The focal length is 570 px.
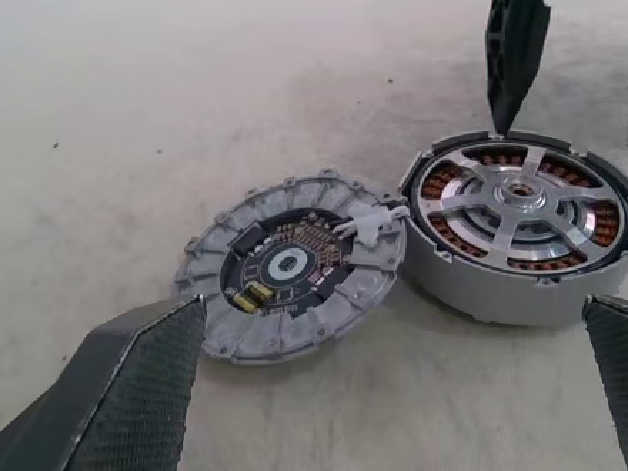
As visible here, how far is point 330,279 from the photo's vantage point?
173 mm

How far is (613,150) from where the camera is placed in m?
0.256

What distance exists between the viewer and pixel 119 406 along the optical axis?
0.069 meters

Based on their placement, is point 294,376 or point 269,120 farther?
point 269,120

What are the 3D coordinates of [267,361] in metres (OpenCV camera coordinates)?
(-0.013, 0.037, 0.166)

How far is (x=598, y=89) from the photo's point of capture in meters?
0.299

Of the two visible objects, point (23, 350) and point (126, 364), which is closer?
point (126, 364)

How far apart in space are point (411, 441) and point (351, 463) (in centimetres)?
1.9

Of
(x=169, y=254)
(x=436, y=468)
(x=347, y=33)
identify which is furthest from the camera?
(x=347, y=33)

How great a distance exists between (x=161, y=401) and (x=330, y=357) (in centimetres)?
10.5

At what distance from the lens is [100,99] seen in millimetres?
329

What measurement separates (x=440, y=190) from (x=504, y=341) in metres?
0.062

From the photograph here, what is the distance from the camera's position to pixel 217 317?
17.7 centimetres

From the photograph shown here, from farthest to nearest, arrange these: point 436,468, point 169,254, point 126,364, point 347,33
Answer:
point 347,33
point 169,254
point 436,468
point 126,364

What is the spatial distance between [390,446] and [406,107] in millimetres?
192

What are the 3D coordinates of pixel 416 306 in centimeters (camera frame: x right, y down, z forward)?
(3.7, 2.5, 19.7)

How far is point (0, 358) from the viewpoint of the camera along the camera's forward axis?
195mm

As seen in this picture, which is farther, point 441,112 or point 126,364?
point 441,112

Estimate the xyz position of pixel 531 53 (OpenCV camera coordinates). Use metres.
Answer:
(0.089, -0.074, 0.227)

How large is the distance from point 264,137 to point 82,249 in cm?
10.3

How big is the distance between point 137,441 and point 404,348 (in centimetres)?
12.3

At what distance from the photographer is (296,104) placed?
1.010 ft

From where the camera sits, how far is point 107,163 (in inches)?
10.97
